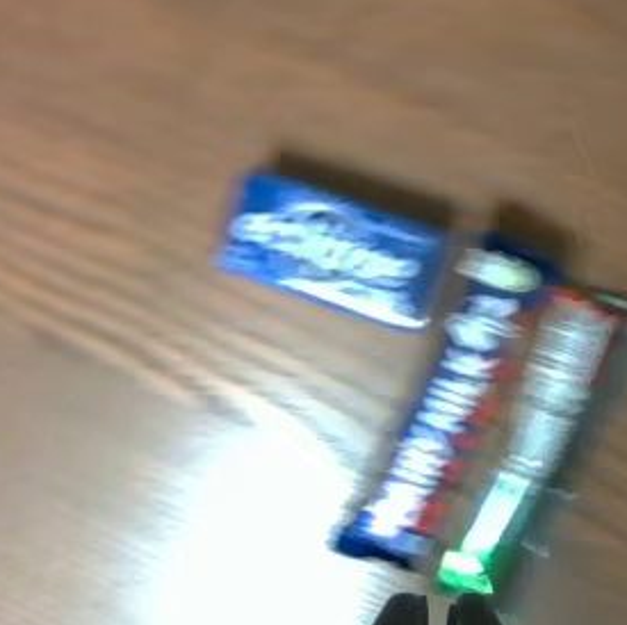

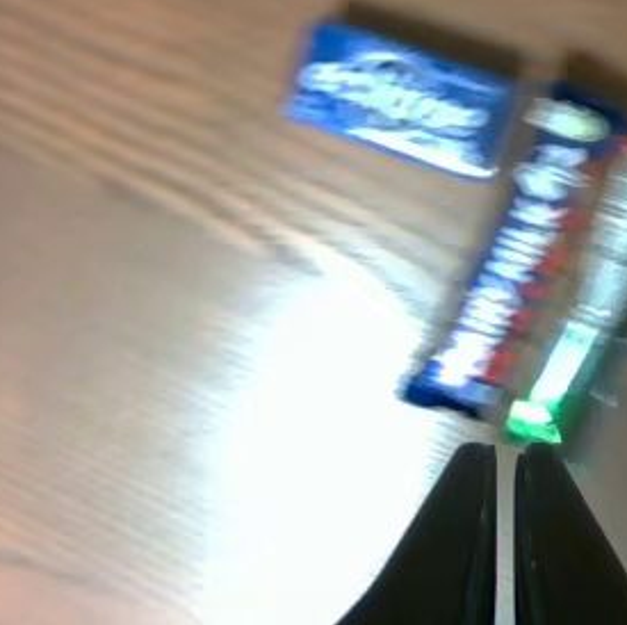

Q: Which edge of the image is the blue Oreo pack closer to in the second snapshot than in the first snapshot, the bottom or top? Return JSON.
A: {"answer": "top"}
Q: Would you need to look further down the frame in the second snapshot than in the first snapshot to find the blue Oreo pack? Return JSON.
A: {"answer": "no"}
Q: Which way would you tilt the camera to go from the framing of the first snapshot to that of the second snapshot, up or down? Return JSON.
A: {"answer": "down"}
